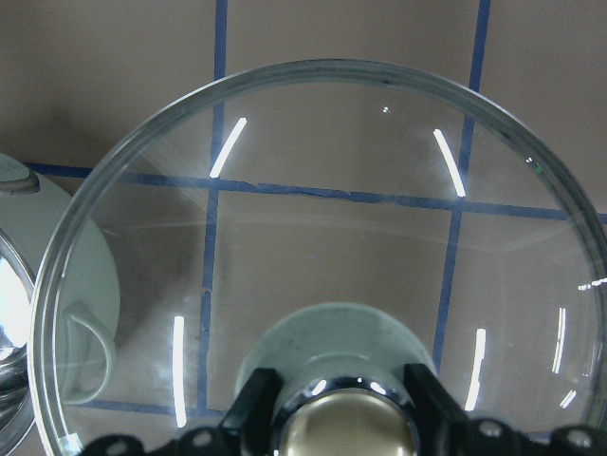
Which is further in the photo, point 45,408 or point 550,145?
point 550,145

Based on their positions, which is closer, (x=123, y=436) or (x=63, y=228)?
(x=123, y=436)

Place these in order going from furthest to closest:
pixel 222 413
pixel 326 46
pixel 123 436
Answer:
pixel 222 413
pixel 326 46
pixel 123 436

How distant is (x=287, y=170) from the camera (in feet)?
1.367

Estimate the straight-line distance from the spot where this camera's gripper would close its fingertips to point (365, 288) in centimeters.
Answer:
28.0

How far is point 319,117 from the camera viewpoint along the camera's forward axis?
0.409 m

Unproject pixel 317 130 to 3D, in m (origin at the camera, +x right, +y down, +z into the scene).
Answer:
(0.007, -0.088, 0.411)

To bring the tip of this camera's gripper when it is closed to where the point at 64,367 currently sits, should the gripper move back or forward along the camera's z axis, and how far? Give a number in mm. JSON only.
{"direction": "forward", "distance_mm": 34}

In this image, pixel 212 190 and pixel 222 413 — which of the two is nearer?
pixel 212 190

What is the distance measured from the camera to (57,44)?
395mm

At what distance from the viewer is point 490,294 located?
438 mm

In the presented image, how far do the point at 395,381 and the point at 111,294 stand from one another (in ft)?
0.989

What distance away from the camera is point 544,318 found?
0.381 m

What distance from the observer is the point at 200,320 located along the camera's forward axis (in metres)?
0.438

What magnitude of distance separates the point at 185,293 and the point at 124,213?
96 millimetres

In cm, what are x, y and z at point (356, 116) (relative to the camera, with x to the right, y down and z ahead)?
(4.4, -10.1, 40.8)

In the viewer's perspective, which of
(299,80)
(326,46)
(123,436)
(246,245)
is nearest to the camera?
(123,436)

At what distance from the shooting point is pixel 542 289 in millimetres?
384

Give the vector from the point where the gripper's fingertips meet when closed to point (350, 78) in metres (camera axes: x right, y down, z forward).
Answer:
(0.006, -0.119, 0.018)

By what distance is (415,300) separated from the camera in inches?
17.29

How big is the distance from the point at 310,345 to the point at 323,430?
0.030 meters

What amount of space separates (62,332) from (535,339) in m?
0.366

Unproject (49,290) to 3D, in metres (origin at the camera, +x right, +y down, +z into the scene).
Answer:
(-0.109, 0.027, 0.184)

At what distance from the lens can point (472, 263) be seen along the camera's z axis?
43.5 centimetres

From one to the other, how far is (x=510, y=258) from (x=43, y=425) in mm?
389

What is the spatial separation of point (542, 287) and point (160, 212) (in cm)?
35.4

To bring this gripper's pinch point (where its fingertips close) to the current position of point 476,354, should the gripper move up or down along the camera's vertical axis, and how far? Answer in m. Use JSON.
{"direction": "down", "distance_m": 0.060}
